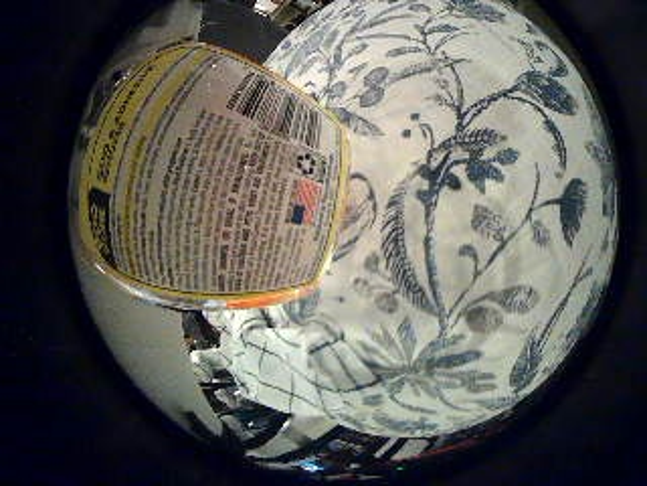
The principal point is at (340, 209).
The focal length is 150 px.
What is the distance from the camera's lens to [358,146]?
0.107 metres

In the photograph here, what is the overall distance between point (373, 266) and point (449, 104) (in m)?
0.114

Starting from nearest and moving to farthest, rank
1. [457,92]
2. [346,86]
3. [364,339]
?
[457,92] → [364,339] → [346,86]

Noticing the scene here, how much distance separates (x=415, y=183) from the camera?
8.3 cm

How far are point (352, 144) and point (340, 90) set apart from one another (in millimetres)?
63

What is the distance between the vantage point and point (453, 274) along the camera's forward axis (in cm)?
6.6

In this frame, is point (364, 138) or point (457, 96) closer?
point (457, 96)

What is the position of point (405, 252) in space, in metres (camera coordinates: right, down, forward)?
(0.036, 0.029, 0.084)

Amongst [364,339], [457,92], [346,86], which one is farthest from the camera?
[346,86]

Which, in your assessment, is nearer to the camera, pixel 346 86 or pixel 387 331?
pixel 387 331

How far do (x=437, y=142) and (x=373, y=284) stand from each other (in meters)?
0.098

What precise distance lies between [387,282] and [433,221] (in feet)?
0.157

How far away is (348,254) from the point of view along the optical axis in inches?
4.25

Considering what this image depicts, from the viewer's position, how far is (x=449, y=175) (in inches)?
2.79

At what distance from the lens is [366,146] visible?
0.103 m

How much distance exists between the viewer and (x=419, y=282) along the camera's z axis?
7.7cm

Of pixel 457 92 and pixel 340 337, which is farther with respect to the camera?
pixel 340 337

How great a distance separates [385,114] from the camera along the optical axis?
9.5cm

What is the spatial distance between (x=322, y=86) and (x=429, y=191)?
15.2cm

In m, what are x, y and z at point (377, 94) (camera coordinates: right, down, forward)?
(0.024, -0.083, 0.099)

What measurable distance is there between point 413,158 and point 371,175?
0.097ft

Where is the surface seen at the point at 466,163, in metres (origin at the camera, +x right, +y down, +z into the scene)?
(0.064, -0.021, 0.065)

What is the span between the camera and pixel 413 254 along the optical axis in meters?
0.081
